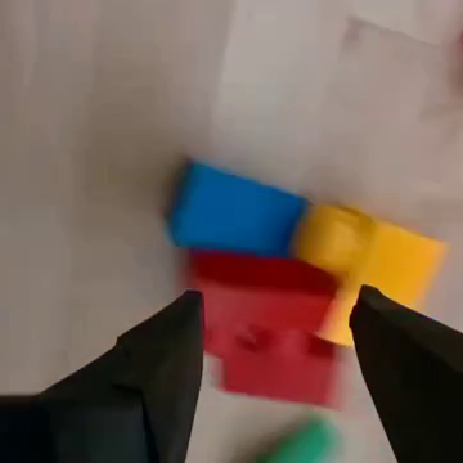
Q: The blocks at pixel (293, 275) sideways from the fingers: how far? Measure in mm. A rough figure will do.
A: 12 to the right
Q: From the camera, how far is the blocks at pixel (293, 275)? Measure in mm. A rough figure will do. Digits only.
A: 166
